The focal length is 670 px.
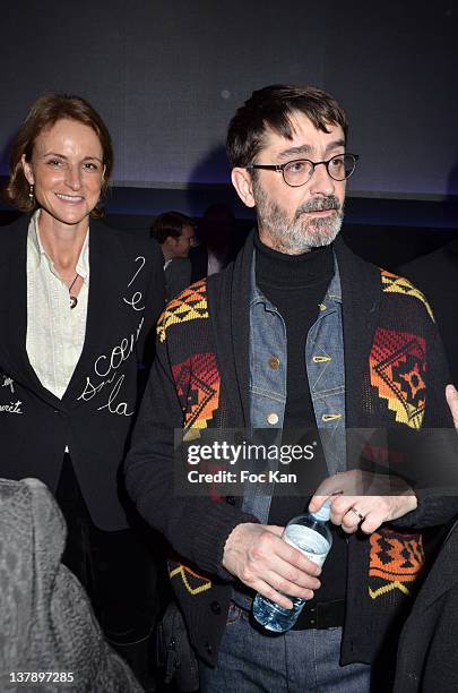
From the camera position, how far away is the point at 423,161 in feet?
22.9

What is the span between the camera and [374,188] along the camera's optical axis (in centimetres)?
706

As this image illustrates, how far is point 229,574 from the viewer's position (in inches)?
53.5

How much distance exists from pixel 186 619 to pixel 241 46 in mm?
5983

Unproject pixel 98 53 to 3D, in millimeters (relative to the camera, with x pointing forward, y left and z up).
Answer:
(6188, 1205, 2708)

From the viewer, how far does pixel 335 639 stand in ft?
4.90

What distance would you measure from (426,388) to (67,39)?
229 inches

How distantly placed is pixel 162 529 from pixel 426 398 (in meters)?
0.66

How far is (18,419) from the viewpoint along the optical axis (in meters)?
2.13

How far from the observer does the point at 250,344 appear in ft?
5.09

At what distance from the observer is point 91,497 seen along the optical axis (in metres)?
2.17

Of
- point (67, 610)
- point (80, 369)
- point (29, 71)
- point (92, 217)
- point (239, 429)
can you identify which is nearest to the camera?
point (67, 610)

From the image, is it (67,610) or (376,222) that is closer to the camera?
(67,610)

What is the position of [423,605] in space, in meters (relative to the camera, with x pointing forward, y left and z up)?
(1.06, -0.31, -0.41)

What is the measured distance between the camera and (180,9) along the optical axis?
621 centimetres

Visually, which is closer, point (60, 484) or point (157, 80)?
point (60, 484)

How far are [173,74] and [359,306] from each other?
18.1ft

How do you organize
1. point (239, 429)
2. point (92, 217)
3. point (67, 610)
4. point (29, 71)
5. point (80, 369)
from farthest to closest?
point (29, 71) > point (92, 217) > point (80, 369) > point (239, 429) > point (67, 610)

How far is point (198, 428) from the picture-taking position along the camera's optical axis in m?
1.51

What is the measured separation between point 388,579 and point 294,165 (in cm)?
99

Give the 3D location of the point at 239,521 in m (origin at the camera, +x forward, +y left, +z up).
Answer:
(1.38, -0.02, -0.36)

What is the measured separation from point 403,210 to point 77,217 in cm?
543

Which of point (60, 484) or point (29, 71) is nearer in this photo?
point (60, 484)
